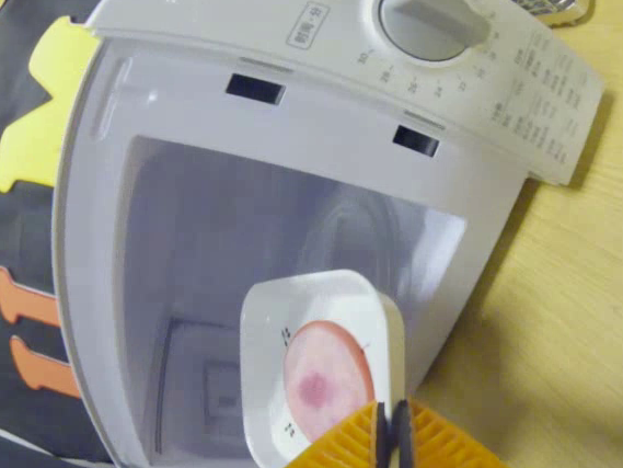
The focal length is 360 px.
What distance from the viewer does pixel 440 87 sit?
0.132 meters

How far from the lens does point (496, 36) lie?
123 millimetres

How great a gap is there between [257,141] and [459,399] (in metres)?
0.230

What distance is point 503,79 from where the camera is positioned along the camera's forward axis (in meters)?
0.133

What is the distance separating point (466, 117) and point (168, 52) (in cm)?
13.3

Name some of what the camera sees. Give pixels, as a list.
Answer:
- white box-shaped microwave oven (289, 193)

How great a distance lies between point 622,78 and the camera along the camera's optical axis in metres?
0.132

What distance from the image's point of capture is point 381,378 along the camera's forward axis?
0.127 metres

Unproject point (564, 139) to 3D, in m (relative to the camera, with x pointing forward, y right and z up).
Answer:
(0.149, 0.131, 0.062)

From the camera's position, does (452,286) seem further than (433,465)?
Yes

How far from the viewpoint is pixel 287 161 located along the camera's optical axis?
154 mm

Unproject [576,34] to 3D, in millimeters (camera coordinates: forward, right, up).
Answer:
(169, 184, 182)

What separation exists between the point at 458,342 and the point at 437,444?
0.538ft

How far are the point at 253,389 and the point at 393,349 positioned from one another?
14.2 centimetres

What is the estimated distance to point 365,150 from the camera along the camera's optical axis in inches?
6.25

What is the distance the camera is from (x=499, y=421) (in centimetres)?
17.1

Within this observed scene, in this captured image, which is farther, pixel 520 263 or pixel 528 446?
pixel 520 263
